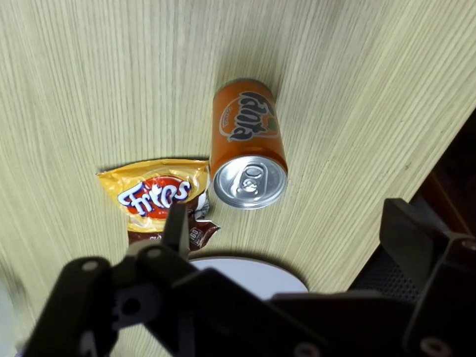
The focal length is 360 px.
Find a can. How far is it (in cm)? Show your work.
Position in the image: (247, 161)
Edge pixels: (211, 149), (280, 138)
Size in pixels = sqrt((280 - 211)^2 + (149 - 138)^2) = 70 px
Physical size: about 5.2 cm
Distance from the camera = focal length * physical size / size in pixels = 360 * 5.2 / 70 = 26.7 cm
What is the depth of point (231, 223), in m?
0.449
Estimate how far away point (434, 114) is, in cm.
34.0
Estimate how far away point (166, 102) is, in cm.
33.4
